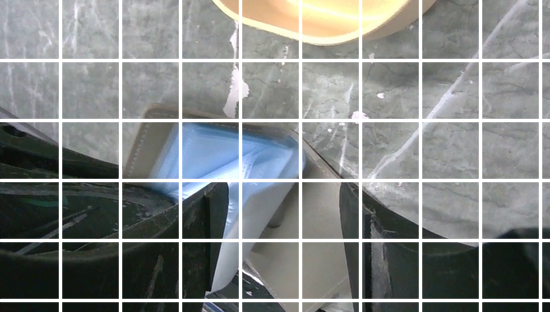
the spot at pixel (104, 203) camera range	6.2 in
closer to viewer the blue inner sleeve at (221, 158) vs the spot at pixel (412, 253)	the spot at pixel (412, 253)
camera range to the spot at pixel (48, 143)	6.4 in
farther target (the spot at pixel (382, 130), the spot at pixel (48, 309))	the spot at pixel (382, 130)
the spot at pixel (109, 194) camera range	6.1 in
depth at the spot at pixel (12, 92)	16.8 in
